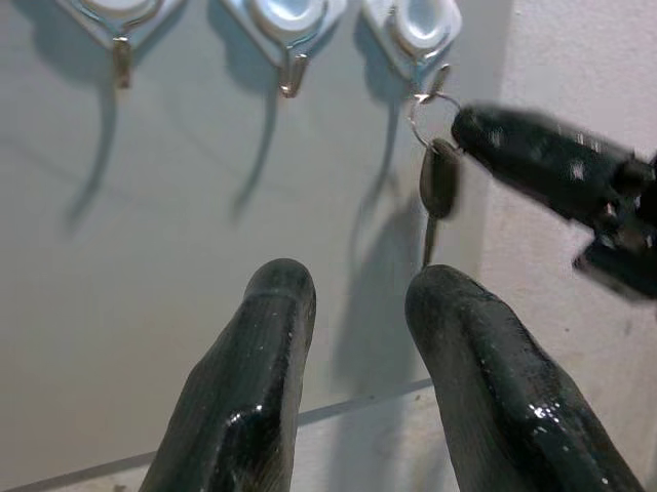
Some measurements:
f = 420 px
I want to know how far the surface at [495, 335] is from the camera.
Roughly 67 millimetres.
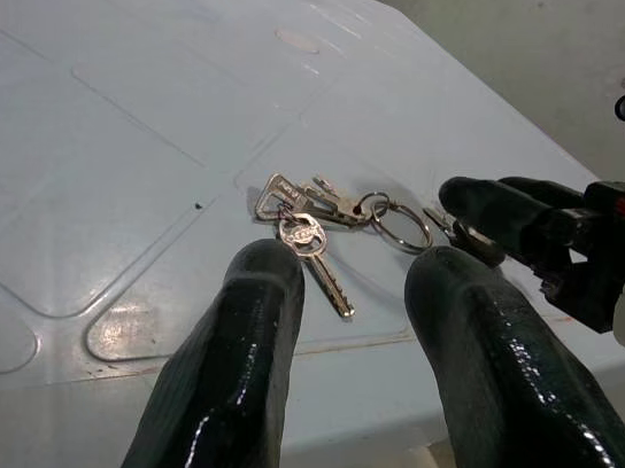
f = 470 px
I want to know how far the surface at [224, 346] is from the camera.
Roughly 64 millimetres.
